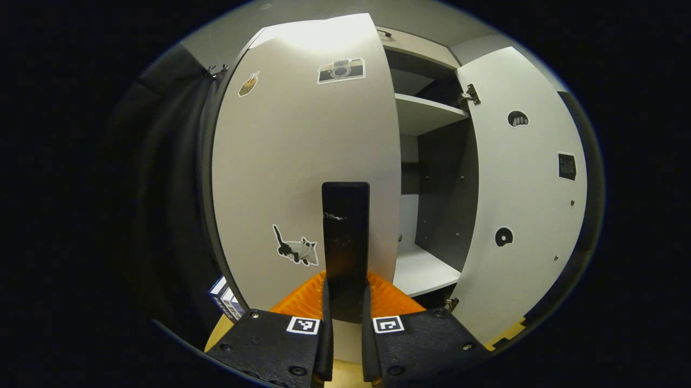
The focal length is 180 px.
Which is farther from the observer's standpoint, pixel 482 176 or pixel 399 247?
pixel 399 247

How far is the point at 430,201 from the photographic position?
49.9cm

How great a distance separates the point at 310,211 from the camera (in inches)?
6.04

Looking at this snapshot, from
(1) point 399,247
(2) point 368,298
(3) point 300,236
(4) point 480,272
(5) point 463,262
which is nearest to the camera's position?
(2) point 368,298

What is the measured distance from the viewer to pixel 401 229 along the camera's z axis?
58.2cm

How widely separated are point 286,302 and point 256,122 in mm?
201

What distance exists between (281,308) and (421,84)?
63.7cm

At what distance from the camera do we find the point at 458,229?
0.366 metres

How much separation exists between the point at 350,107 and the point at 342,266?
0.141 m

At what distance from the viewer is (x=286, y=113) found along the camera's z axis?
0.148 m

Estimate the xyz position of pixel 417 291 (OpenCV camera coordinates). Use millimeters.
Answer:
(158, 241, 307)

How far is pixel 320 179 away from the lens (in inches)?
5.66

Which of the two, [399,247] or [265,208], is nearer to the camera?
[265,208]

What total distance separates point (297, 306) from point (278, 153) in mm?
149

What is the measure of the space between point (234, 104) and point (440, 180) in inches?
20.39

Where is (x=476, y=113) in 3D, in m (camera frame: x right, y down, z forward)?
(0.279, -0.200, 0.248)

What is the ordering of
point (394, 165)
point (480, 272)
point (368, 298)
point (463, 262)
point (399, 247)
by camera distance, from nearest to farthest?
point (368, 298)
point (394, 165)
point (480, 272)
point (463, 262)
point (399, 247)

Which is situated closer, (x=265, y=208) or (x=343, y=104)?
(x=343, y=104)

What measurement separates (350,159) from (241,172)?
0.136 metres

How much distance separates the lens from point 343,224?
99 mm

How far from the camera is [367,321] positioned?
6.3cm

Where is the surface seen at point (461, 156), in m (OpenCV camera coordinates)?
(0.281, -0.112, 0.342)

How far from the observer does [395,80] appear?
1.307 feet
